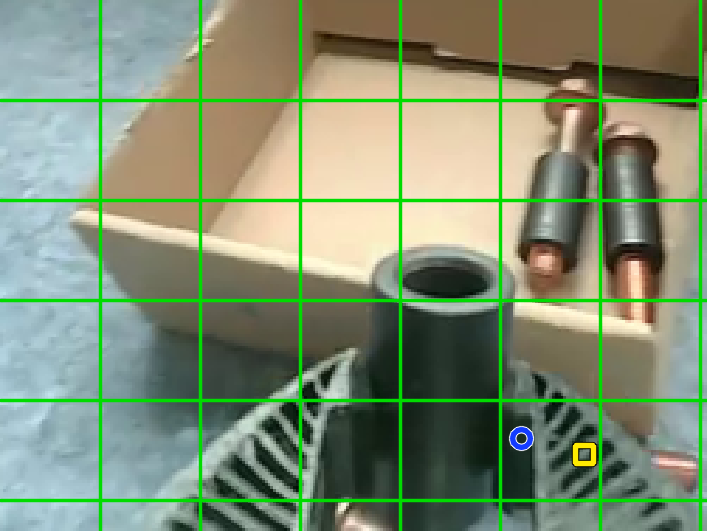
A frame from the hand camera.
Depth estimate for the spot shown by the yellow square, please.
4.0 inches

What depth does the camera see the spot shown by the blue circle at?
4.4 inches

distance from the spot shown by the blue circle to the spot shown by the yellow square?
0.5 inches

